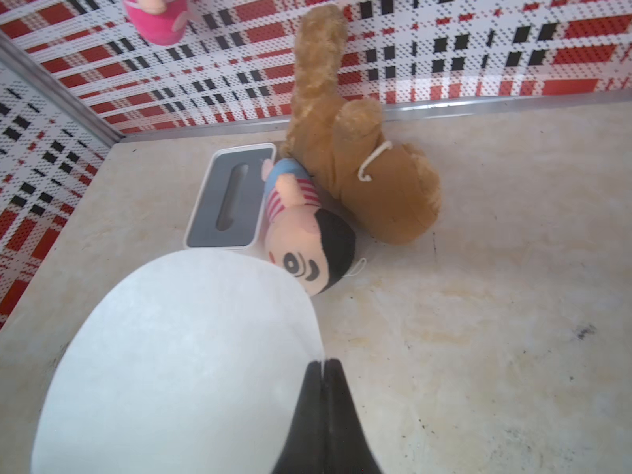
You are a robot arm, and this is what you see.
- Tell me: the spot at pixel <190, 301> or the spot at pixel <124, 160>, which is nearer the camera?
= spot at pixel <190, 301>
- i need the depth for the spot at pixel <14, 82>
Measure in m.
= 0.565
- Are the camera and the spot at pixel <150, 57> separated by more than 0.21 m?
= Yes
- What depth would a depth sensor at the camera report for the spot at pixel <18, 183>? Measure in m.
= 0.581
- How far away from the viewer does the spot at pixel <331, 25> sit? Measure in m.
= 0.327
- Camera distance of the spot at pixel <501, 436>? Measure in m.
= 0.260
